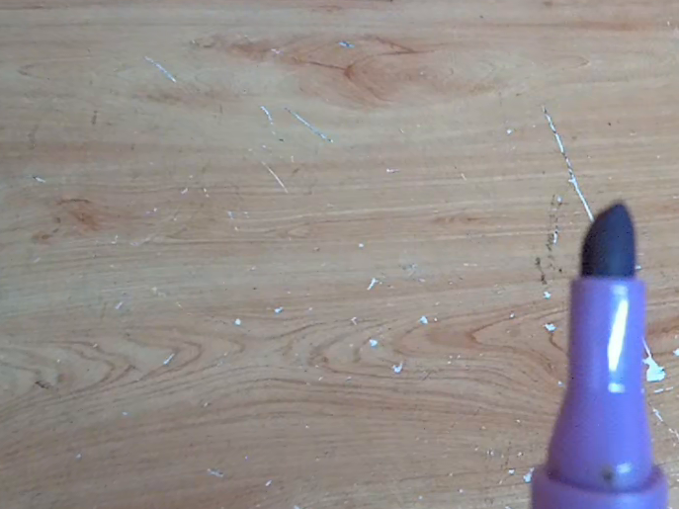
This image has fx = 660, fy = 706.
Query: Which is nearer to the camera, would you say: the point at <259, 496> or the point at <341, 63>? Tell me briefly.
Result: Closer: the point at <259, 496>
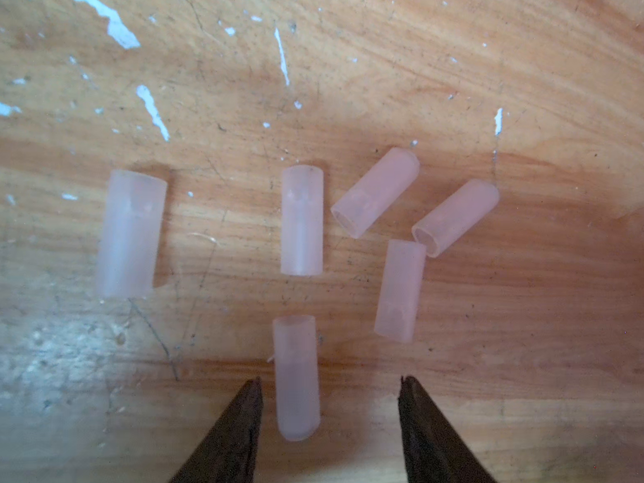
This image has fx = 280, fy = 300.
Query: Which is nearer to the camera, would you say: the point at <643, 13> or the point at <70, 342>? Tell me briefly.
Result: Closer: the point at <70, 342>
